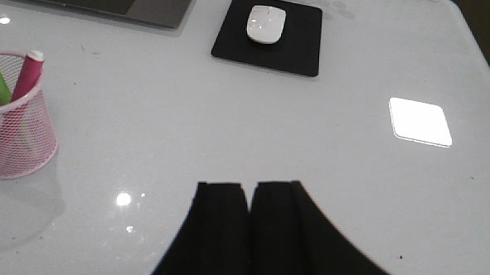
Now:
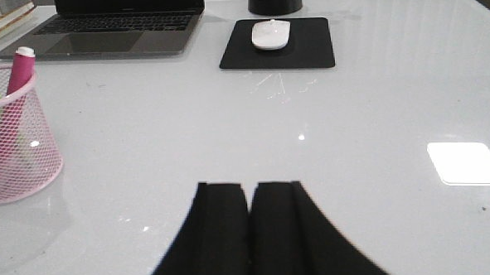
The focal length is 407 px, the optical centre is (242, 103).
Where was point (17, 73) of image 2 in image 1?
[27, 74]
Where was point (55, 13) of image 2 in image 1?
out of view
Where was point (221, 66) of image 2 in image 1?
[213, 52]
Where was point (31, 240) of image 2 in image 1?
[29, 221]
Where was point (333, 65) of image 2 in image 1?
[316, 74]
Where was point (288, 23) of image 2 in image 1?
[284, 14]
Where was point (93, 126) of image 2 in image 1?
[86, 102]
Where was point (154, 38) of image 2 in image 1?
[152, 1]
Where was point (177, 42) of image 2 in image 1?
[173, 13]
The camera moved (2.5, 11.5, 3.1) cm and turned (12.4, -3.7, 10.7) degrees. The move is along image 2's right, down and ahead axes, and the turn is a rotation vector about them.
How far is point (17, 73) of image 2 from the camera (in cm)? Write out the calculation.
Match in image 1: (27, 74)
Lens distortion: small
With the camera's turn undone = (27, 74) rotated by (-12.4, 3.7, -10.7) degrees = (62, 199)
Shift in y = 199 - 73 = 126 px
Pixels from centre = 199 - 103 = 96 px
Depth = (focal length × move down - pixels from centre × move ahead) / shift = (407 × 11.5 - 96 × 3.1) / 126 = (4680.5 - 297.6) / 126 = 4382.9 / 126 = 34.8 cm
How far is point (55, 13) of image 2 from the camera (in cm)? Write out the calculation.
Match in image 1: out of view, so can't triangulate
Depth ≈ 85.4 cm
